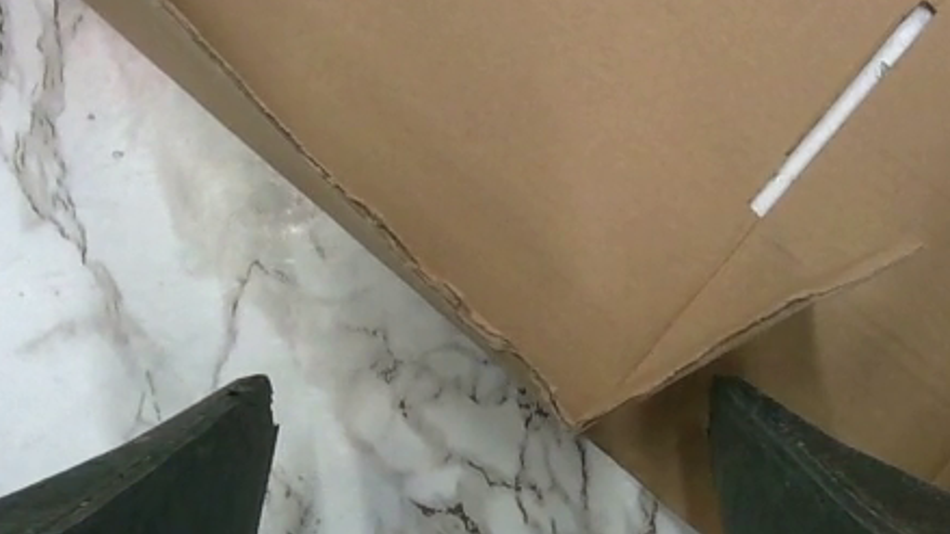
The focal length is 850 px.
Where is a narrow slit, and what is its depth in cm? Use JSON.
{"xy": [918, 18], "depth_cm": 17.5}
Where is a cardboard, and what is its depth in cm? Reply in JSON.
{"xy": [535, 11], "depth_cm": 18.2}
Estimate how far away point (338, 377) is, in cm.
18.6
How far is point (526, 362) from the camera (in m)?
0.176
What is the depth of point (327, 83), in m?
0.186
